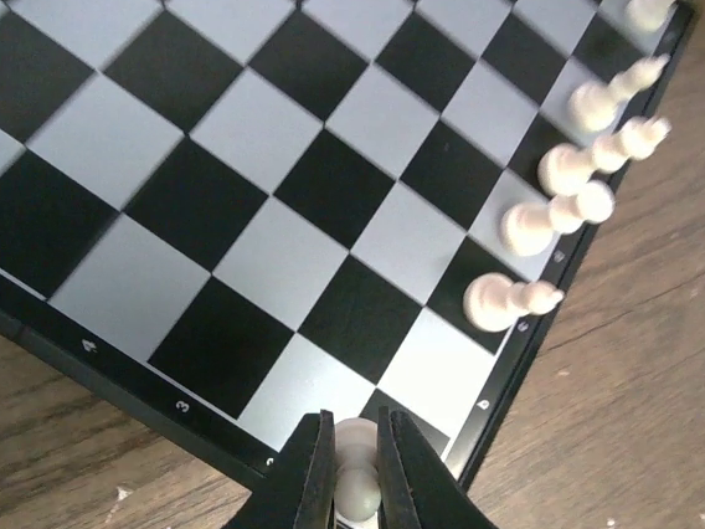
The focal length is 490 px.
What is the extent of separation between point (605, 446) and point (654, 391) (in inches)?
1.39

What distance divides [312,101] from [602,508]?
192 mm

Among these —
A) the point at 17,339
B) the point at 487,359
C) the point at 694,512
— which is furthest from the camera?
the point at 694,512

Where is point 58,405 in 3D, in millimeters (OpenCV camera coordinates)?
(-89, 43, 147)

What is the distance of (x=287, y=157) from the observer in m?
0.161

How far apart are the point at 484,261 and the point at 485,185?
29 mm

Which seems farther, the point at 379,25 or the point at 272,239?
the point at 379,25

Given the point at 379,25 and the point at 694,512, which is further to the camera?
the point at 694,512

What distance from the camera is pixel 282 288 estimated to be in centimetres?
15.4

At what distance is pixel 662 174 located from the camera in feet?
0.749

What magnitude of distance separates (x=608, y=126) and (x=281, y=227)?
14.5cm

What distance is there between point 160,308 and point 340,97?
0.093 m

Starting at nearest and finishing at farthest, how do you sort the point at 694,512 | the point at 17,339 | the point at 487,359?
the point at 17,339, the point at 487,359, the point at 694,512

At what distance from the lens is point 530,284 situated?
5.72 inches

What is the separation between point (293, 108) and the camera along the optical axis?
0.540 feet

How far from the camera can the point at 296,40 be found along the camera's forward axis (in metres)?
0.169

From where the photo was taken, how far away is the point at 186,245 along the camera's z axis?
0.487ft

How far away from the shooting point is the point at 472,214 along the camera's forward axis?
0.177 meters

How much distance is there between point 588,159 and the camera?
17.2 cm

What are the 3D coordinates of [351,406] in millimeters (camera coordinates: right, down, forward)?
(0, 45, 154)

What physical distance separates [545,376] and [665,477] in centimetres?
7.1

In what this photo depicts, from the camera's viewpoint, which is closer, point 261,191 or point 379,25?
point 261,191

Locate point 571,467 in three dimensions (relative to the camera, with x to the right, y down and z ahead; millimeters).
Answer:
(87, 80, 191)
